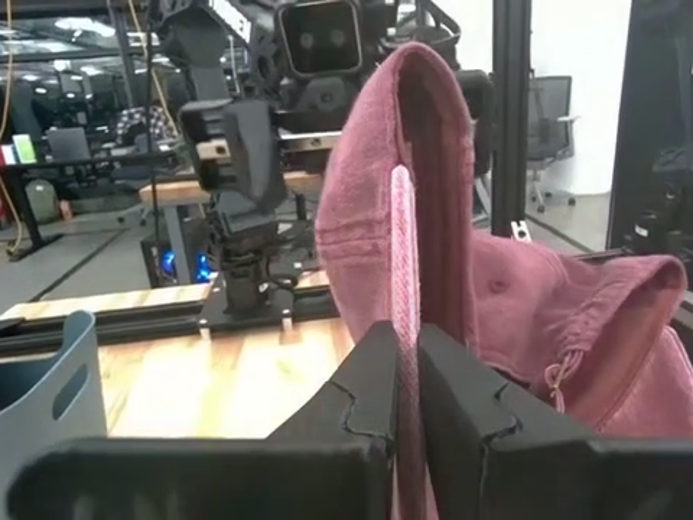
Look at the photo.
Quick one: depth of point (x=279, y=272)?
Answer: Approx. 70.0 cm
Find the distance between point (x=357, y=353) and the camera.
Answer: Approx. 8.7 cm
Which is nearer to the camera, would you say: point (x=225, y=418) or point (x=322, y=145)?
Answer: Point (x=322, y=145)
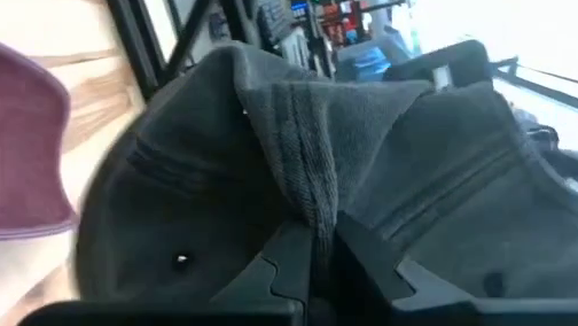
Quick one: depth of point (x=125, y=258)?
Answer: Approx. 11.6 cm
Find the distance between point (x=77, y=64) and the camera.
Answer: Approx. 42.9 cm
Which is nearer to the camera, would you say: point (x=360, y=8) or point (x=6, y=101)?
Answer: Point (x=6, y=101)
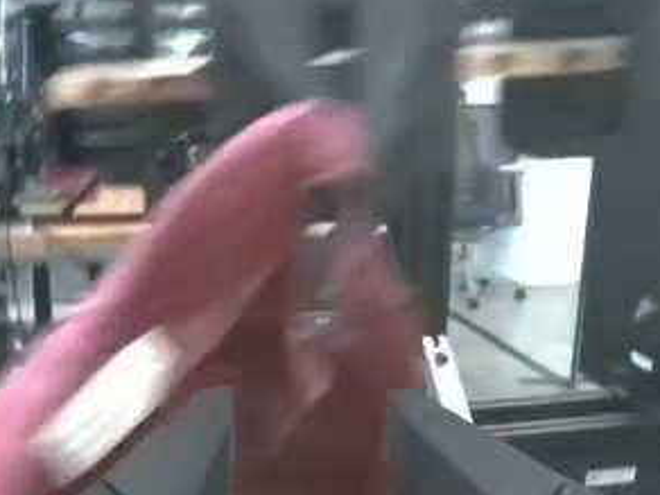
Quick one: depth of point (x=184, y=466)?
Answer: Approx. 7.5 cm
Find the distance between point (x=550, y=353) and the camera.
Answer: Approx. 329.4 cm
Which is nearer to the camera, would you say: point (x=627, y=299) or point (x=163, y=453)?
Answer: Point (x=163, y=453)
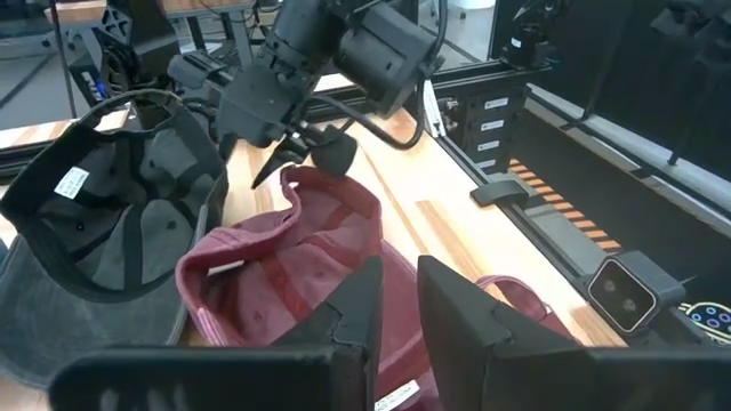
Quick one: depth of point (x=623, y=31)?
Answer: Approx. 184.3 cm
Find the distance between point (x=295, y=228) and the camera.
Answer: Approx. 32.7 cm
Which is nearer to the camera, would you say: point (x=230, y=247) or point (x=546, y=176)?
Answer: Point (x=230, y=247)
